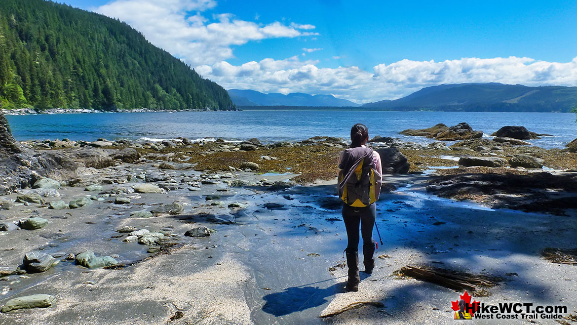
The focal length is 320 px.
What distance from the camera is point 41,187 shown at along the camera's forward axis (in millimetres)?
9578

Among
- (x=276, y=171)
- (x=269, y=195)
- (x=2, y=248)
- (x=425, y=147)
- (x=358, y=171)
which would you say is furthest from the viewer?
(x=425, y=147)

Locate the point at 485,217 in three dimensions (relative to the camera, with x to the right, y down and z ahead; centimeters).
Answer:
(426, 118, 700)

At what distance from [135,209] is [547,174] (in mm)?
12613

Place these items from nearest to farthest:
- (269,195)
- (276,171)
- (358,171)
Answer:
(358,171) → (269,195) → (276,171)

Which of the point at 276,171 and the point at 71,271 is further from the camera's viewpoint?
the point at 276,171

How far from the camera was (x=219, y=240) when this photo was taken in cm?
601

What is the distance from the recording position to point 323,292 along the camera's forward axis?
4148 mm

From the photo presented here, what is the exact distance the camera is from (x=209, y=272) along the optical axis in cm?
462

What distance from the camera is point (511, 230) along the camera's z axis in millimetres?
6105

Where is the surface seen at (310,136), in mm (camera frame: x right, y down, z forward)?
(2923, -3410, 42625)

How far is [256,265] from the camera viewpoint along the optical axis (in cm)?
497

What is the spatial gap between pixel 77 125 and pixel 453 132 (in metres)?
59.8

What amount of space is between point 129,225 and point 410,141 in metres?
36.0

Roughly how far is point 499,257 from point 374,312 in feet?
8.89

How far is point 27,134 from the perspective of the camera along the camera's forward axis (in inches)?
1547

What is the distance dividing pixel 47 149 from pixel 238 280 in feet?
79.6

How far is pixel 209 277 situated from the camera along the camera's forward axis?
4.47 metres

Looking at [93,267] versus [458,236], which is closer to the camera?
[93,267]

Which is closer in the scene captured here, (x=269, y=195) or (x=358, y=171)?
(x=358, y=171)

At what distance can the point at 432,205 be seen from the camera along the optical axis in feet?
27.3

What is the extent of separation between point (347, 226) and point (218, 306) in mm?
1850

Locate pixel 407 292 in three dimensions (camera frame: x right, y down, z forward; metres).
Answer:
(1.47, 1.61, 4.00)
